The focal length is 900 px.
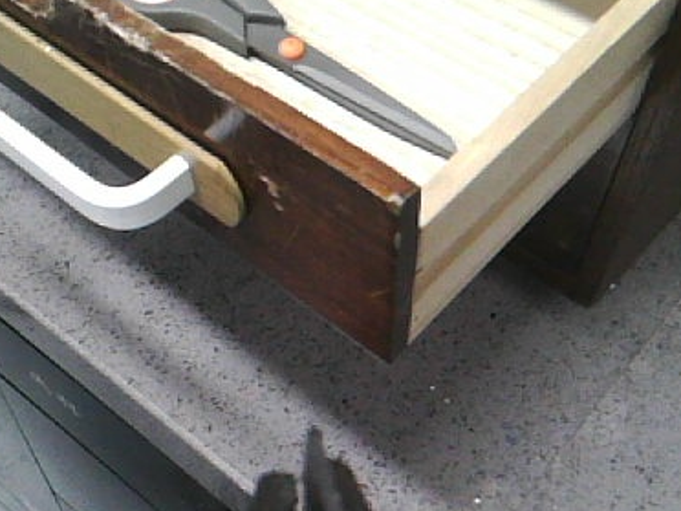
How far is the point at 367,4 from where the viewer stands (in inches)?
14.94

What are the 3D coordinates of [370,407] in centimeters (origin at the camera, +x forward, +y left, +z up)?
(39.2, -1.3, -6.6)

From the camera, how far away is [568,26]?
36.9cm

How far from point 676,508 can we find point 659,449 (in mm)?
26

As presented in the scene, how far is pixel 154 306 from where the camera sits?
423mm

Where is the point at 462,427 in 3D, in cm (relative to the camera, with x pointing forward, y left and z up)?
(38.8, -5.2, -7.4)

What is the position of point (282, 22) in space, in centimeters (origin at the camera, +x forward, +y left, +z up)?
(36.3, 2.3, 9.3)

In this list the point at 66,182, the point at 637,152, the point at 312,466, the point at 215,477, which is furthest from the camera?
the point at 215,477

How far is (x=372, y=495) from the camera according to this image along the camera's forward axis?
366 mm

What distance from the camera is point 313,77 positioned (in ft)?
1.133

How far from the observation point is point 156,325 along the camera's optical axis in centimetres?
41.6

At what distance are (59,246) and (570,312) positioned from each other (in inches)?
9.85

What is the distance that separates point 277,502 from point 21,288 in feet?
1.181

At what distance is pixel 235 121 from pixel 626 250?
0.234 meters

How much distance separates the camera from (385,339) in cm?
27.2

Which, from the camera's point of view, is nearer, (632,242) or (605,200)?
(605,200)

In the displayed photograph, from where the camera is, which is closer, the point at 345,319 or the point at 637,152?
the point at 345,319

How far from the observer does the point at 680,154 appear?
390 millimetres

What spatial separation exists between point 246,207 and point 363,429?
14.3 centimetres

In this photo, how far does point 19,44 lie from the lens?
309 millimetres

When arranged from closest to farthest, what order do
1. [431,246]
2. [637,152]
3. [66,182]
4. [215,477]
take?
1. [431,246]
2. [66,182]
3. [637,152]
4. [215,477]

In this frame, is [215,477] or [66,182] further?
[215,477]
